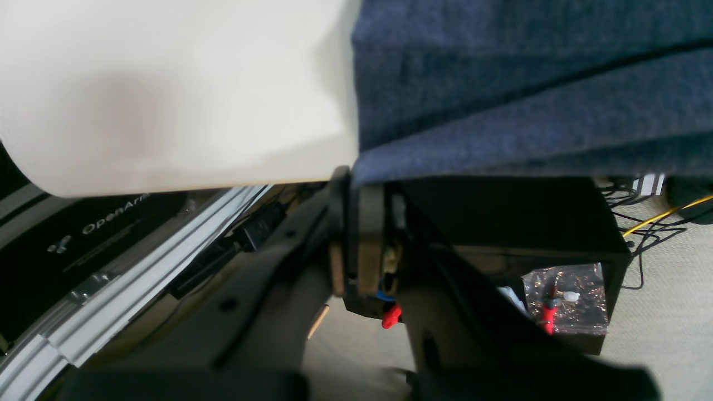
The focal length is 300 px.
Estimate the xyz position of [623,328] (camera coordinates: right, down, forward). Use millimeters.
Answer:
(834, 399, 955)

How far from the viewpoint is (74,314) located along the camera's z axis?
1.211 ft

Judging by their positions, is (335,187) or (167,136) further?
(167,136)

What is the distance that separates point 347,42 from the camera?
0.11 meters

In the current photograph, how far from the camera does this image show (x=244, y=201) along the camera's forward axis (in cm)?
62.0

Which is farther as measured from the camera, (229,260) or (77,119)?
(229,260)

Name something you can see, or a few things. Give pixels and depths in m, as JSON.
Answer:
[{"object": "dark panel", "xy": [73, 234], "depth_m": 0.817}]

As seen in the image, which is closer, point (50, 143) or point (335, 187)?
point (335, 187)

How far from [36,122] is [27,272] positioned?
2.785ft

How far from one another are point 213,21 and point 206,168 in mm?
85

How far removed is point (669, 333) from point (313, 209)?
1.31 metres

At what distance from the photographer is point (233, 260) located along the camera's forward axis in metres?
0.63

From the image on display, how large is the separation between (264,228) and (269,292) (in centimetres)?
62.1

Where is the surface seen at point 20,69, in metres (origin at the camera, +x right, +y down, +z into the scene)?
(-0.211, -0.083, 0.181)

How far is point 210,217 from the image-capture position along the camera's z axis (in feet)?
1.84

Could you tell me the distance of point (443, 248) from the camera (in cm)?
8.0

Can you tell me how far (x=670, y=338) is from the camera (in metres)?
0.91

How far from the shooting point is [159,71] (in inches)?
6.16
